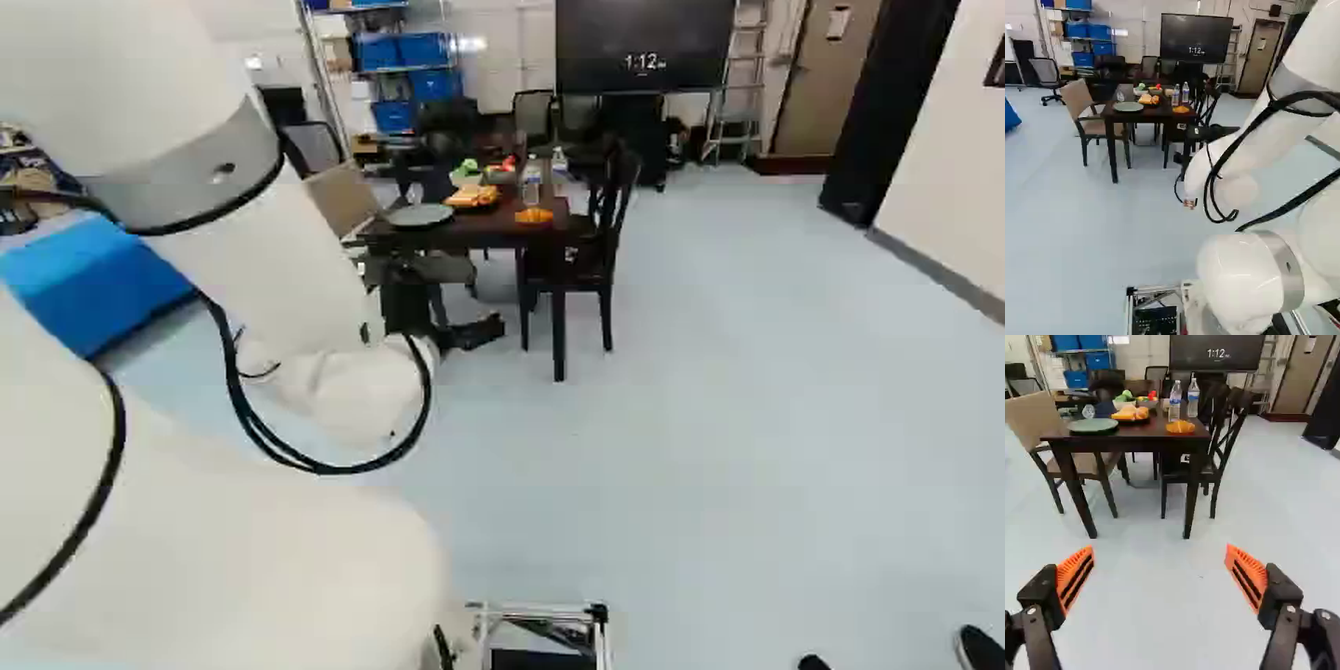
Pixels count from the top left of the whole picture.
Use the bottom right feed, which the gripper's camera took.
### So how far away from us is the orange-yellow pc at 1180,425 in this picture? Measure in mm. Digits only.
779

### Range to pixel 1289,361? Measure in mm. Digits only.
4285

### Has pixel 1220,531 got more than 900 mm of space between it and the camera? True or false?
True

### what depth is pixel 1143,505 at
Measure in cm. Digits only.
146.7

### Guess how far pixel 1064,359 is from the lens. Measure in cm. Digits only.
323.9

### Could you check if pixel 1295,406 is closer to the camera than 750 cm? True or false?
True

